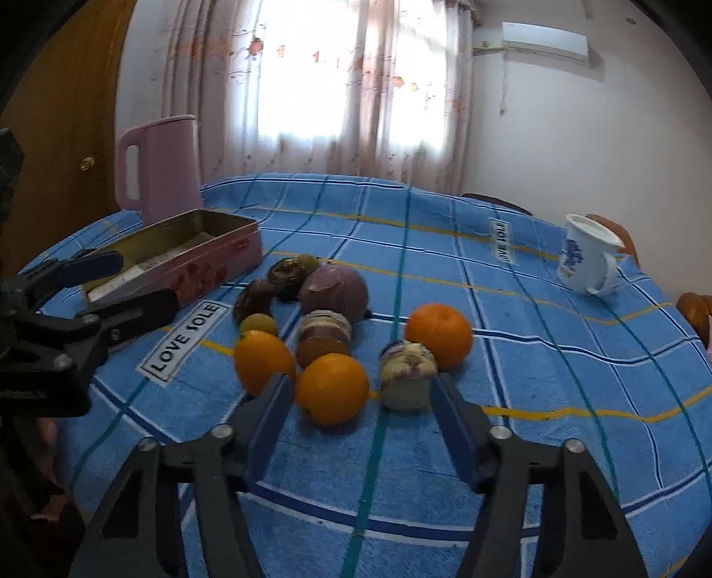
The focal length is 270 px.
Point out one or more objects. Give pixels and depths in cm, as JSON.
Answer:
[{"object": "pale peeled fruit", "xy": [407, 373], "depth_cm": 13.3}, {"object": "large purple fruit", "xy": [334, 289], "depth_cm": 17.3}]

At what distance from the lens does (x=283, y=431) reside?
0.127 metres

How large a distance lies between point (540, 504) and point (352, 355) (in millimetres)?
154

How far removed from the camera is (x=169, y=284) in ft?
0.625

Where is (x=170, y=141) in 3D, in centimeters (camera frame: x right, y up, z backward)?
(-34.6, 30.2, -34.2)

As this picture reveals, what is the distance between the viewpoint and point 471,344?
167 millimetres

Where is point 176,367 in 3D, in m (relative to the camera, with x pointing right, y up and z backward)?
(-0.124, -0.042, -0.153)

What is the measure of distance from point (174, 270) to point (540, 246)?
492 millimetres

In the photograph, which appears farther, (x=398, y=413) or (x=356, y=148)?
(x=356, y=148)

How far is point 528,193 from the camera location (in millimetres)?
1915

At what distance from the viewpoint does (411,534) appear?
0.087m

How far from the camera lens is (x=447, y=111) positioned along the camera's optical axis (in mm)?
1718

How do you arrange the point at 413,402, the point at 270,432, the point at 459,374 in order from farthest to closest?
1. the point at 459,374
2. the point at 413,402
3. the point at 270,432

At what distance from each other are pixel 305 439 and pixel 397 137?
186.6 centimetres

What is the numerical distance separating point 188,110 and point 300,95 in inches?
21.65

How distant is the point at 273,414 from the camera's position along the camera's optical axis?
0.088 meters

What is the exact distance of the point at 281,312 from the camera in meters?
0.217

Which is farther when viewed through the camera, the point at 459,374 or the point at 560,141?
the point at 560,141
